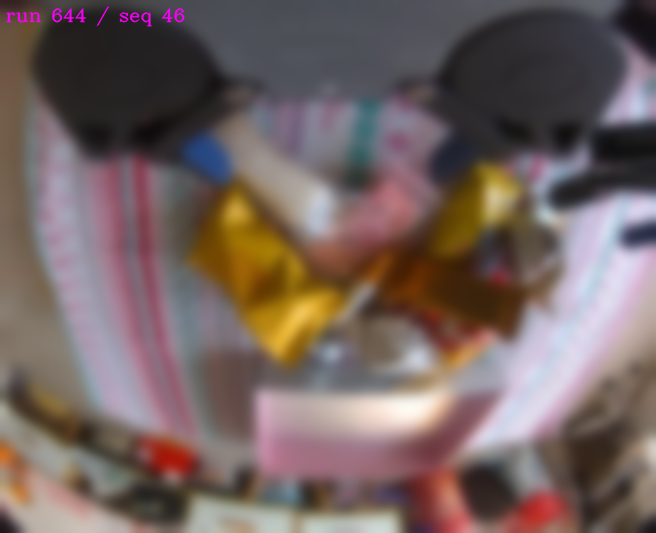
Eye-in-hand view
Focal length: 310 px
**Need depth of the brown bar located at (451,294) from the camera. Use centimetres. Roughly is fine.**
19

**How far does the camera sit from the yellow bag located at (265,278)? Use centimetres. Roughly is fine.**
18

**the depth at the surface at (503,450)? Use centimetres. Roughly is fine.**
108

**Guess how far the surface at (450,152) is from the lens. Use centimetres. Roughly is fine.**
10

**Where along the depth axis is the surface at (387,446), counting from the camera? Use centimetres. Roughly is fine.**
36

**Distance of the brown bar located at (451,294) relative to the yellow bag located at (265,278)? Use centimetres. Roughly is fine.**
12

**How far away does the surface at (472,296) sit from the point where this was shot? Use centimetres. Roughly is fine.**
18

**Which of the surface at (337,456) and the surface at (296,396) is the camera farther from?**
surface at (337,456)

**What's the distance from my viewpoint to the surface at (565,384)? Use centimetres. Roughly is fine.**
34

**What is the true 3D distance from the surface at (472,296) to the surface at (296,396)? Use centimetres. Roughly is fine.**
22

